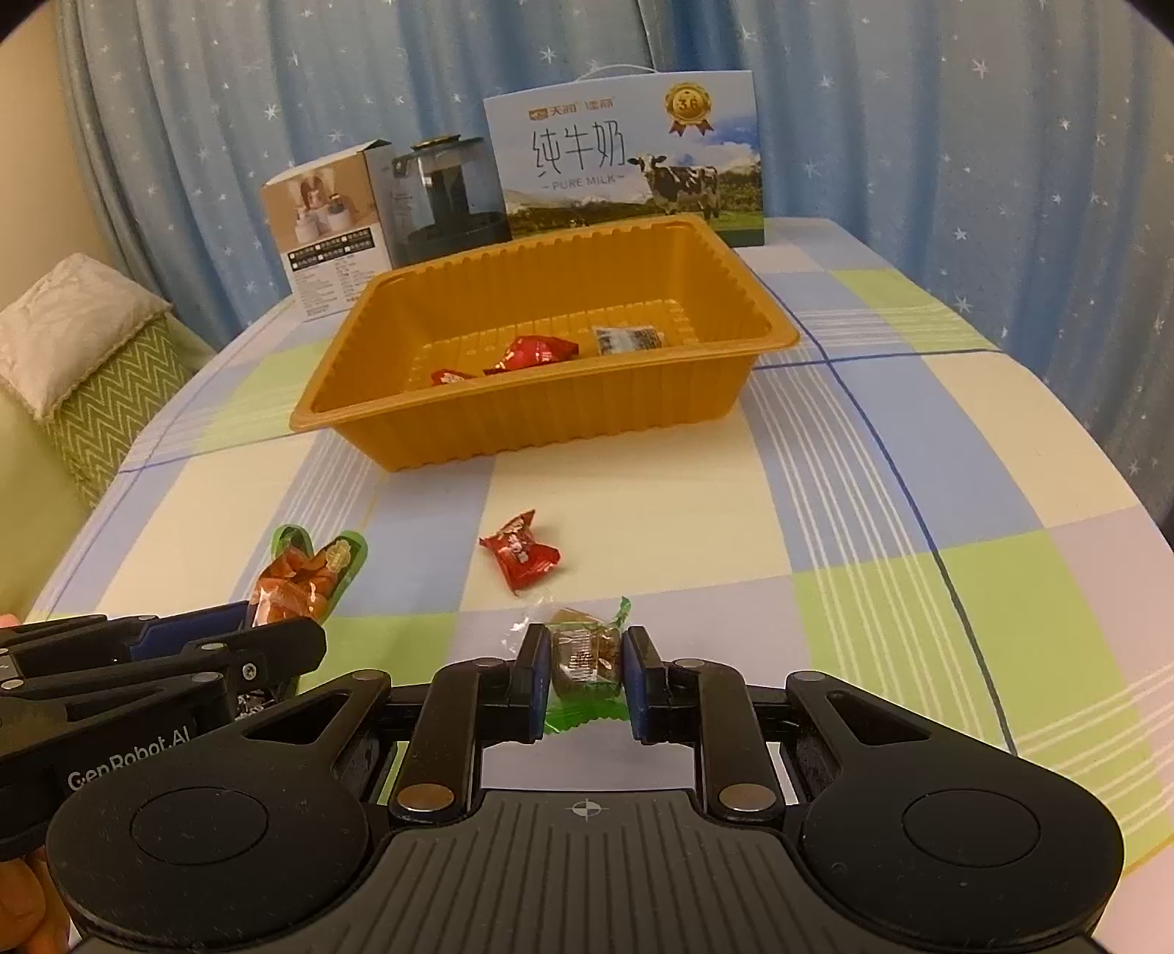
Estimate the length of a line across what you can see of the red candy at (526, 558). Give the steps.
Real size ≈ 3.0 cm
Edge pixels: (505, 524), (539, 578)
Apparent size = √((539 - 505)² + (578 - 524)²) = 64 px
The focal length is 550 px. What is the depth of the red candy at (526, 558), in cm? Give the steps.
Depth = focal length · real size / apparent size = 550 · 3.0 / 64 = 25.8 cm
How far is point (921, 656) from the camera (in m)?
0.183
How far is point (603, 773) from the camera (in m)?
0.175
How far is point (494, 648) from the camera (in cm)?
22.1
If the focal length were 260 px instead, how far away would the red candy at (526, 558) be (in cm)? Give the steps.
Depth = focal length · real size / apparent size = 260 · 3.0 / 64 = 12.2 cm
